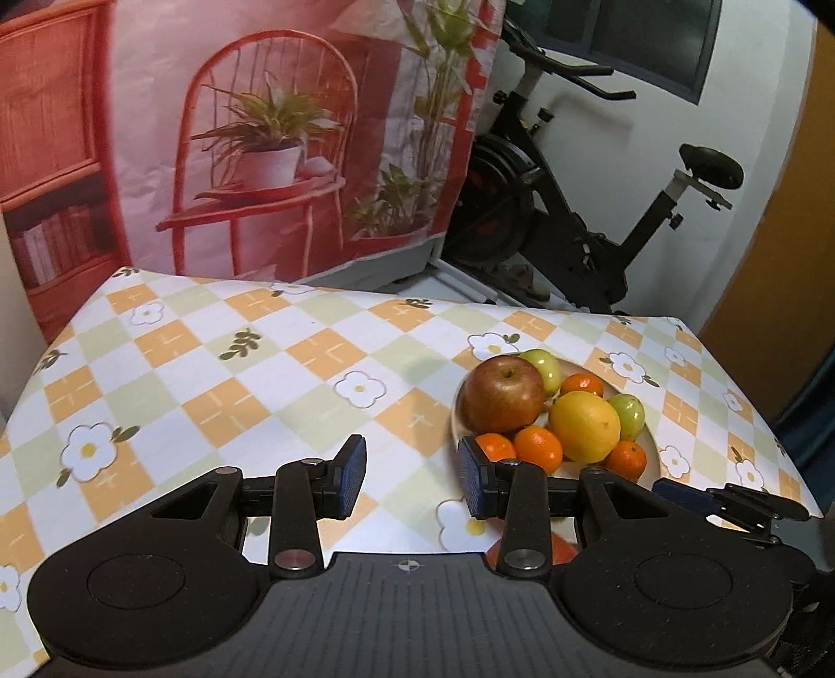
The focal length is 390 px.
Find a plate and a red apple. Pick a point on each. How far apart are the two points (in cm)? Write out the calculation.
Plate: pixel (647, 476), depth: about 28.2 cm
Red apple: pixel (502, 396), depth: about 27.7 cm
Difference in the image plane: about 15.9 cm
Depth difference = 28.2 - 27.7 = 0.5 cm
Distance = sqrt(difference in the image plane^2 + depth difference^2) = sqrt(15.9^2 + 0.5^2) = 15.9 cm
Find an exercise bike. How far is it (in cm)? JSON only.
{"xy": [497, 222], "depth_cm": 129.4}
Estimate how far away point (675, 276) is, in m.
1.192
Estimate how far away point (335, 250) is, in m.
0.989
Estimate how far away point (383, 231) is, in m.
1.088
